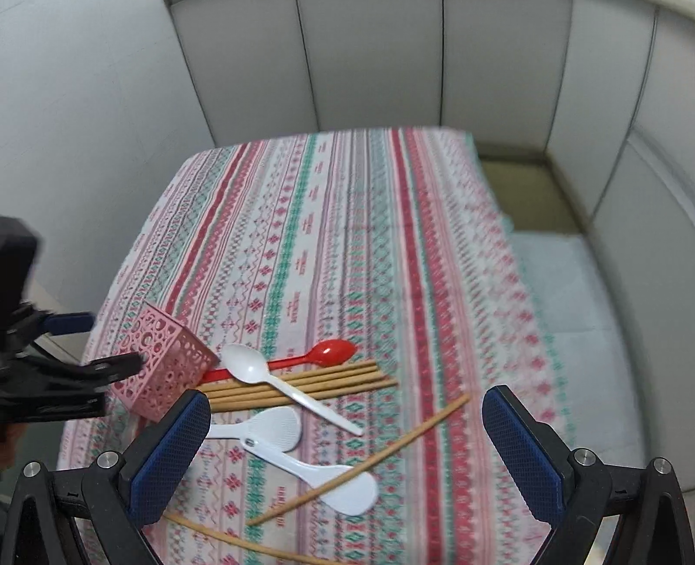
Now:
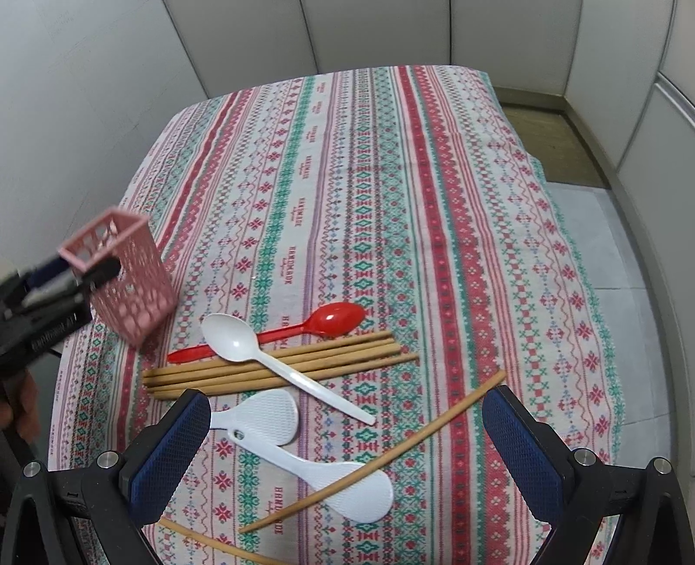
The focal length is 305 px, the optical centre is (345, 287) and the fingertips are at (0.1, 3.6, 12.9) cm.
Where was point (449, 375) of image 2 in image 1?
[422, 397]
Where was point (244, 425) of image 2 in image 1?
[255, 435]
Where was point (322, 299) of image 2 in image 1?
[321, 336]
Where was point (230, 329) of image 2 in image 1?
[245, 356]
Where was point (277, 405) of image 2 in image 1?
[283, 419]
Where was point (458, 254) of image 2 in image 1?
[433, 302]
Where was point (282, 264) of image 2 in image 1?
[289, 306]
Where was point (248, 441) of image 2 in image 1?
[257, 448]
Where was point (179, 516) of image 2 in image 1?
[190, 513]
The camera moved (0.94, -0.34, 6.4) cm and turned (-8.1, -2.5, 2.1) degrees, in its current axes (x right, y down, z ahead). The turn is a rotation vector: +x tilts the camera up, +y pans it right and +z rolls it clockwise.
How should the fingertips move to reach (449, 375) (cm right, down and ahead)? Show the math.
Match in image 1: (422, 397)
Lens distortion: too large to triangulate
Estimated depth ≈ 21.8 cm
Right of the camera ≈ 8.0 cm
Down from the camera ≈ 6.8 cm
Offset = (right, down, depth) - fingertips = (8.0, 6.8, 21.8) - (0.1, 3.6, 12.9) = (7.9, 3.2, 8.9) cm
Between the fingers? no
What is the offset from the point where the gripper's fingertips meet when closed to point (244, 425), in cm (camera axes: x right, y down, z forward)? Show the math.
Match in image 1: (255, 435)
Lens distortion: too large to triangulate
Estimated depth ≈ 21.0 cm
Right of the camera ≈ -7.8 cm
Down from the camera ≈ 10.7 cm
Offset = (right, down, depth) - fingertips = (-7.8, 10.7, 21.0) - (0.1, 3.6, 12.9) = (-7.9, 7.1, 8.1) cm
Between the fingers? no
